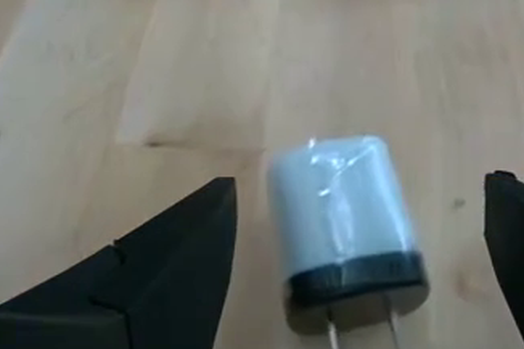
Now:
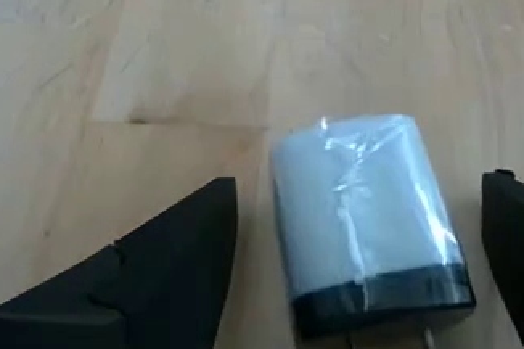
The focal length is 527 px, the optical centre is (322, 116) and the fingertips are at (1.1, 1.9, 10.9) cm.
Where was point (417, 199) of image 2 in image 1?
[385, 202]
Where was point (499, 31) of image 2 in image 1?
[459, 70]
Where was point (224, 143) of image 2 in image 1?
[227, 163]
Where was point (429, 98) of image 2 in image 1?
[399, 126]
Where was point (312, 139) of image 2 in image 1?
[301, 155]
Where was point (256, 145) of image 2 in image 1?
[255, 163]
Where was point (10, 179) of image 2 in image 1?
[44, 192]
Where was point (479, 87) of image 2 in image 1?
[441, 117]
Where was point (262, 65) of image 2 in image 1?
[260, 97]
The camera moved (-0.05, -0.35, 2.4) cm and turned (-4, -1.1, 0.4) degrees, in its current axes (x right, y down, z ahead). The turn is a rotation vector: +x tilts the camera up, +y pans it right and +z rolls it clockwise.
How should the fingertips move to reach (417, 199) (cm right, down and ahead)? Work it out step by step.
Same point in image 1: (385, 202)
Lens distortion: small
With the camera's turn undone = (385, 202) rotated by (4, 1.1, -0.4) degrees = (395, 164)
Disparity in y = 164 - 199 = -35 px
Pixels from centre = 164 - 116 = 48 px
Depth = (focal length × move down - pixels from centre × move ahead) / disparity = (527 × (-0.35) - 48 × 2.4) / (-35) = (-184.45 - 115.2) / (-35) = -299.65 / (-35) = 8.6 cm
Right of the camera = (x - centre x) × depth / focal length = (417 - 322) × 8.6 / 527 = 1.6 cm
Down from the camera = (y - centre y) × depth / focal length = (199 - 116) × 8.6 / 527 = 1.4 cm
Offset = (right, down, depth) - fingertips = (1.6, 1.4, 8.6) - (1.1, 1.9, 10.9) = (0.5, -0.5, -2.3) cm
Between the fingers? maybe
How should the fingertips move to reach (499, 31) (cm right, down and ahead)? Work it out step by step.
Same point in image 1: (459, 70)
Lens distortion: small
With the camera's turn undone = (459, 70) rotated by (4, 1.1, -0.4) degrees = (471, 31)
Disparity in x = 471 - 499 = -28 px
Pixels from centre = 471 - 322 = 149 px
Depth = (focal length × move right - pixels from centre × move ahead) / disparity = (527 × (-0.05) - 149 × 2.4) / (-28) = (-26.35 - 357.6) / (-28) = -383.95 / (-28) = 13.7 cm
Right of the camera = (x - centre x) × depth / focal length = (499 - 322) × 13.7 / 527 = 4.6 cm
Down from the camera = (y - centre y) × depth / focal length = (31 - 116) × 13.7 / 527 = -2.2 cm
Offset = (right, down, depth) - fingertips = (4.6, -2.2, 13.7) - (1.1, 1.9, 10.9) = (3.5, -4.1, 2.8) cm
Between the fingers? no
